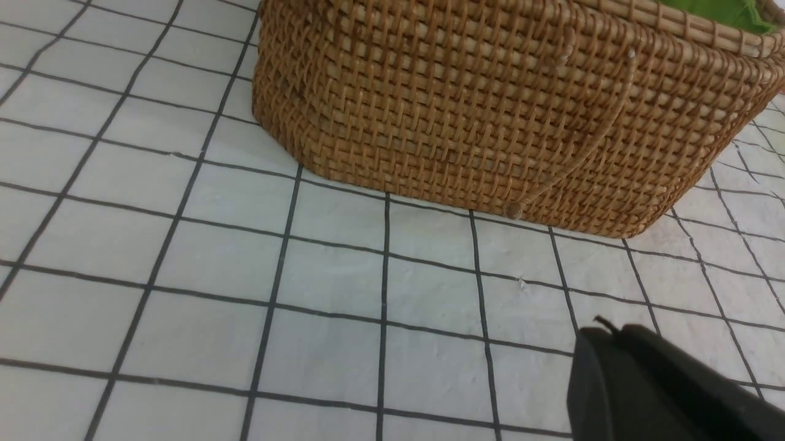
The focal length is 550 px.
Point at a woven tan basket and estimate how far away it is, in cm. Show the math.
Pixel: (490, 111)
Endpoints: (256, 119), (752, 119)
Span in pixels = 752 − 256 = 496 px
Real span ≈ 24.7 cm
Distance from the camera = focal length × real span / span in pixels = 550 × 24.7 / 496 = 27.4 cm
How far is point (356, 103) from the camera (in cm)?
24.8
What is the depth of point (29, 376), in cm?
18.8
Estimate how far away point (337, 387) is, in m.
0.216
